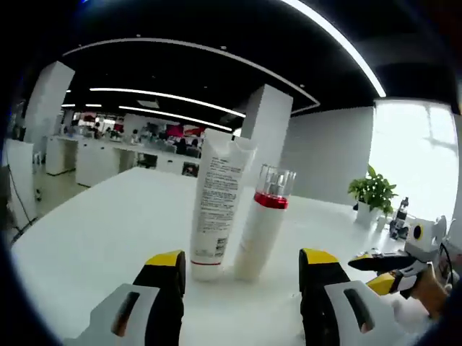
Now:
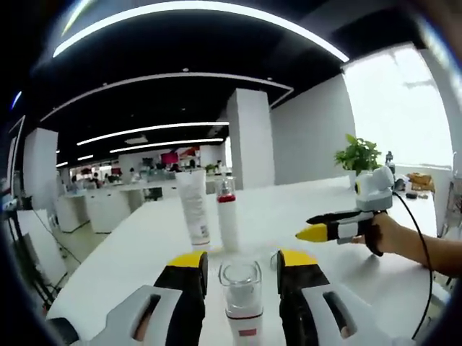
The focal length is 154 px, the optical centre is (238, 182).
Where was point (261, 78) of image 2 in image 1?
[294, 83]
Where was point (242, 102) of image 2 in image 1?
[266, 100]
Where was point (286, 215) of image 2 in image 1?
[304, 235]
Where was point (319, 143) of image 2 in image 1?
[328, 165]
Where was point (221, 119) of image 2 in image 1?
[239, 109]
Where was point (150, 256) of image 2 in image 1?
[117, 253]
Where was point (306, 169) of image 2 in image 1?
[306, 186]
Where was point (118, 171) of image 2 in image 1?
[119, 128]
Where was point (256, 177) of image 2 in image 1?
[255, 178]
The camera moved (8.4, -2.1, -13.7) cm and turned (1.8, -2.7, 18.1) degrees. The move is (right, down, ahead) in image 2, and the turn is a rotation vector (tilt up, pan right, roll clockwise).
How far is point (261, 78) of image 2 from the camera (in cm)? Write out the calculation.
In image 1: (294, 83)
Lens distortion: too large to triangulate
Depth by eye ≈ 258.9 cm
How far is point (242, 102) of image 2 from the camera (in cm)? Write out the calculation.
In image 1: (266, 100)
Lens distortion: too large to triangulate
Depth by eye ≈ 298.8 cm
